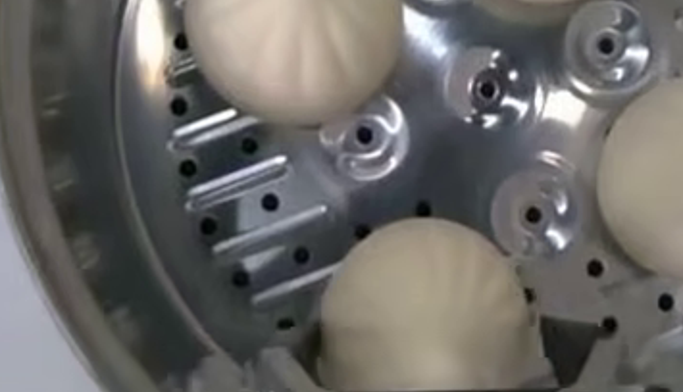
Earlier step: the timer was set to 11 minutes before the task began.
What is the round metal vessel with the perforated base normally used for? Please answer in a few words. Steaming food
Farther one, the surface at [35, 41] or the surface at [476, 327]? surface at [476, 327]
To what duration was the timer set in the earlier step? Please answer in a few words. 11 minutes
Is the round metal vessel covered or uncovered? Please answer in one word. Uncovered
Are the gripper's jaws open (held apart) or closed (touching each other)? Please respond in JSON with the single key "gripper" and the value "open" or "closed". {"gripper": "open"}
does the bun at [426, 312] exceed 10 centimeters in distance from the camera
Answer yes or no. yes
Give the depth of the surface at [206, 118] relative to the camera. I need it in cm. Digits only. 24.9
Can you measure the surface at [206, 118] to the bun at [426, 312]? I need it in cm. Digits only. 11.0
